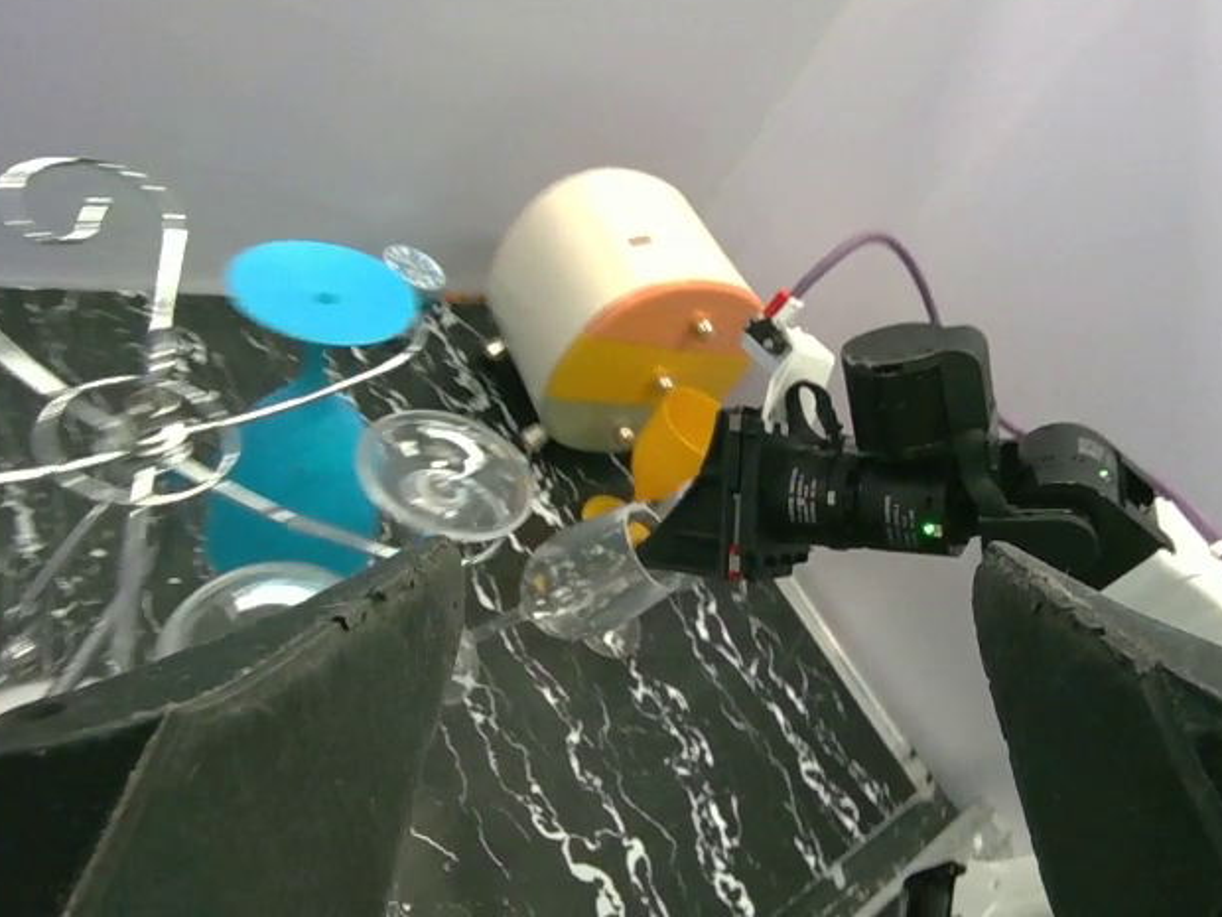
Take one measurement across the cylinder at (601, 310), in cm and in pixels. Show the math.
Actual span ≈ 22.7 cm
Edges: (511, 356), (720, 250)
Span in pixels = √((720 - 511)² + (356 - 250)²) = 234 px
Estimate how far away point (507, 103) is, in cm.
82.0
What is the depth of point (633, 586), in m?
0.53
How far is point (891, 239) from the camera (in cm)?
88.4
